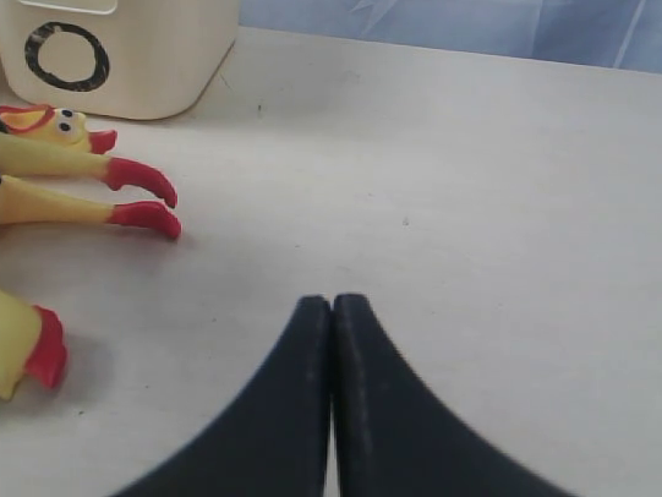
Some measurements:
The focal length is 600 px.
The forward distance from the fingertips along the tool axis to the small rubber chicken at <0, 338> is 5.2 inches.
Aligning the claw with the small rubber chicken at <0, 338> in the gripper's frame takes 5.8 inches left and 3.6 inches down.
